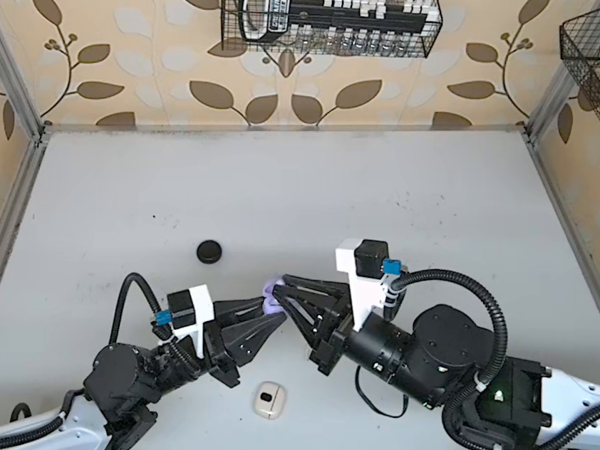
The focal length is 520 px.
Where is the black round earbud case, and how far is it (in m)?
(209, 251), 1.010 m
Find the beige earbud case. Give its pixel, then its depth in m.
(269, 401), 0.818 m
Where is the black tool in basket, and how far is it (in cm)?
(267, 11), 85.2 cm
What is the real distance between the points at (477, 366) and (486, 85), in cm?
86.5
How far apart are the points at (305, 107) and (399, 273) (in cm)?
74.6
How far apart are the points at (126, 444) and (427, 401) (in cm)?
35.2
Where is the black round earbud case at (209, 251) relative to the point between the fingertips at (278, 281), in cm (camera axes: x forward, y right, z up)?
40.1, -11.4, -1.8
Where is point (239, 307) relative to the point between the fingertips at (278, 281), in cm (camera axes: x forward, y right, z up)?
2.5, -4.7, -3.6
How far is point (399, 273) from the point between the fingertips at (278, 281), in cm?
15.1
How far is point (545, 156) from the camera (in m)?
1.23
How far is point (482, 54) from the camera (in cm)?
110.1
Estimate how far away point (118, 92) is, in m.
1.19
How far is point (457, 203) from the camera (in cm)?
109.1
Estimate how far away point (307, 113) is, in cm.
123.8
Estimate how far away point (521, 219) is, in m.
1.07
